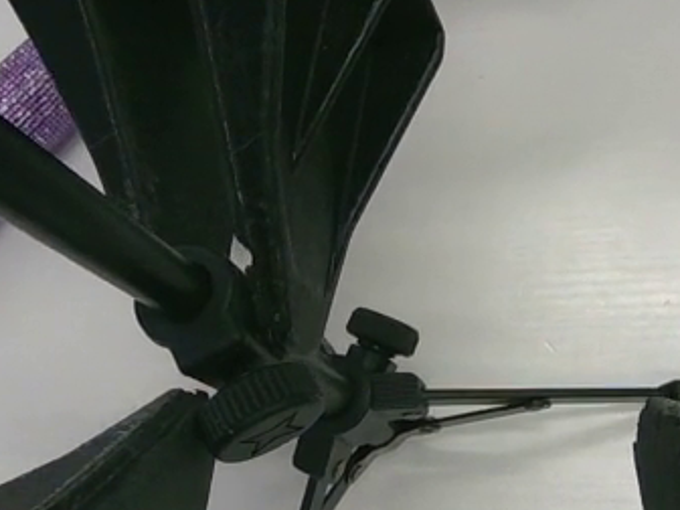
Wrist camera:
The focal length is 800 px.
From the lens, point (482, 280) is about 293 mm away.
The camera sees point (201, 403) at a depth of 140 mm.
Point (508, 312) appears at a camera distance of 286 mm.
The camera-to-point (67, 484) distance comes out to 100 mm.
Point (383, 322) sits 230 mm from the camera.
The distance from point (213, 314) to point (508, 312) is 172 mm.
